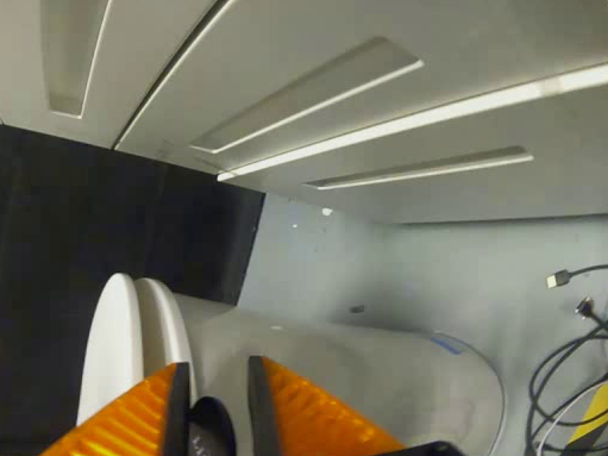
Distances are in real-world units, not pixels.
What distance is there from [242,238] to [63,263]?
671mm

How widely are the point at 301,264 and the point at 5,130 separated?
0.924 meters

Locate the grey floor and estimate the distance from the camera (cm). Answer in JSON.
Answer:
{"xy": [453, 280], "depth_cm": 65.8}

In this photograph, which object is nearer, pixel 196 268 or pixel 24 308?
pixel 24 308

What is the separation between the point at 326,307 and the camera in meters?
0.913

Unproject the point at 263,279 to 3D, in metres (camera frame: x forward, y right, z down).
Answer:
(1.183, -0.122, 0.183)

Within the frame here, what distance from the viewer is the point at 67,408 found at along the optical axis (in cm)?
102.7

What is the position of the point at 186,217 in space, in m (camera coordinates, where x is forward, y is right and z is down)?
(1.245, -0.393, -0.039)

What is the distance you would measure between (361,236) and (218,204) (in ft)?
2.083

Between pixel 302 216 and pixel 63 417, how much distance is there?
3.866ft

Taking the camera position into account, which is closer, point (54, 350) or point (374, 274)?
point (374, 274)

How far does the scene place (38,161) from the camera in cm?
85.1

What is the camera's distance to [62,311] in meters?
0.976

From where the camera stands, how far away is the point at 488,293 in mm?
591

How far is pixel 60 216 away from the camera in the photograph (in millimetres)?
927

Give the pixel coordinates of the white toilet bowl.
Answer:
[393,386]

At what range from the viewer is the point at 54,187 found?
899 mm

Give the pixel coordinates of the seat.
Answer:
(163,328)

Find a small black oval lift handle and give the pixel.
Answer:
[211,448]

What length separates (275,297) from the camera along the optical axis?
3.620 ft

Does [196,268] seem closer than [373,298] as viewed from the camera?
No
